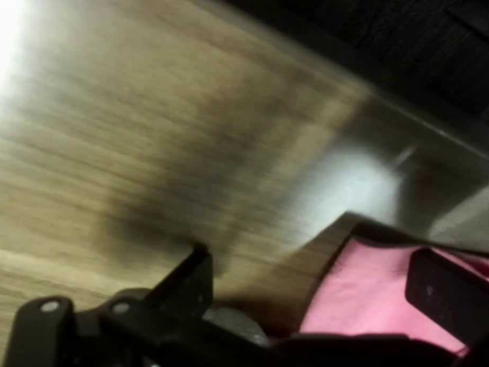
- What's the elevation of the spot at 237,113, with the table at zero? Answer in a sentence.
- It's 0.0in up.
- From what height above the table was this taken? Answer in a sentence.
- It's 3.7in up.
